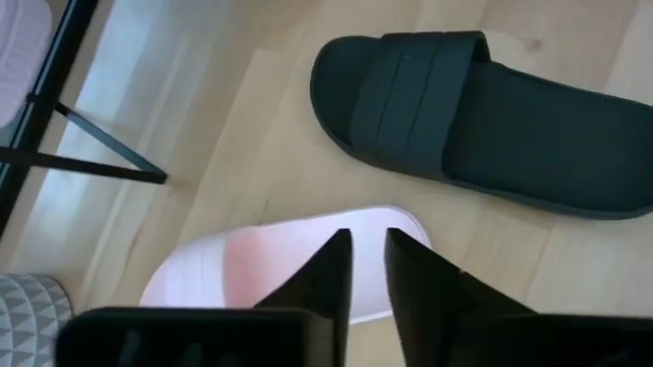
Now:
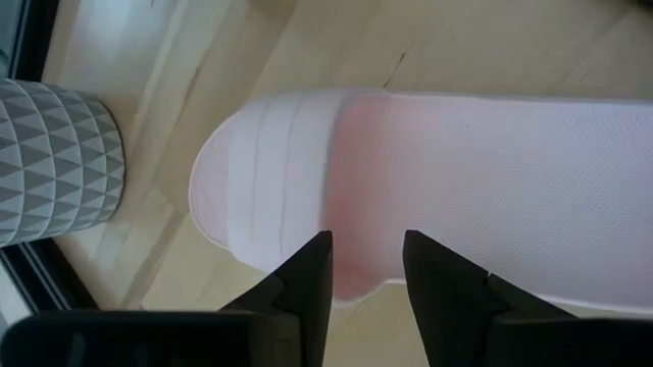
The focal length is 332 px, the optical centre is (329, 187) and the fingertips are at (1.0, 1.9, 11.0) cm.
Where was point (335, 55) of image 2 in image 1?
[228, 208]
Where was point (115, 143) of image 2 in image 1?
[65, 307]
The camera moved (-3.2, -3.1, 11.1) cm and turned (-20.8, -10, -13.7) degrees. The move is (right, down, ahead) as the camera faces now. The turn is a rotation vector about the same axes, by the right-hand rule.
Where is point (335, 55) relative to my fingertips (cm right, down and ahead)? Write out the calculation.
Match in image 1: (228, 208)
Lens distortion: small
With the camera's turn undone = (228, 208) rotated by (20.8, 10, 13.7) degrees = (298, 68)
Parallax in x = 298 - 335 = -37 px
Pixels from centre = 298 - 329 = -31 px
Depth = (focal length * move right - pixels from centre * move ahead) / parallax = (332 * (-3.2) - (-31) * 11.1) / (-37) = (-1062.4 - (-344.1)) / (-37) = -718.3 / (-37) = 19.4 cm
Right of the camera = (x - centre x) * depth / focal length = (335 - 329) * 19.4 / 332 = 0.4 cm
Down from the camera = (y - centre y) * depth / focal length = (55 - 187) * 19.4 / 332 = -7.7 cm
From the fingertips = (right, down, depth) - fingertips = (0.4, -7.7, 19.4) - (1.0, 1.9, 11.0) = (-0.6, -9.6, 8.4) cm
Is that point where the fingertips would close? no
